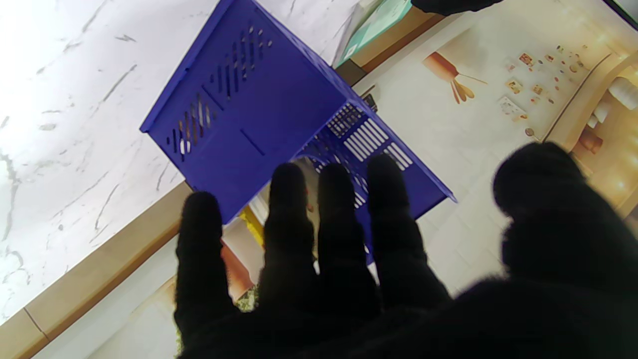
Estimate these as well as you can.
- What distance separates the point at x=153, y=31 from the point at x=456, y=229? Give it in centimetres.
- Roughly 61.5 cm in a straight line.
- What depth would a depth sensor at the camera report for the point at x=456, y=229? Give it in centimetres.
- About 58.2 cm.
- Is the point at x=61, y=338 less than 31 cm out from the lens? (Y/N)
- N.
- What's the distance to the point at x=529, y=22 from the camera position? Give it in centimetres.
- 63.2 cm, roughly.
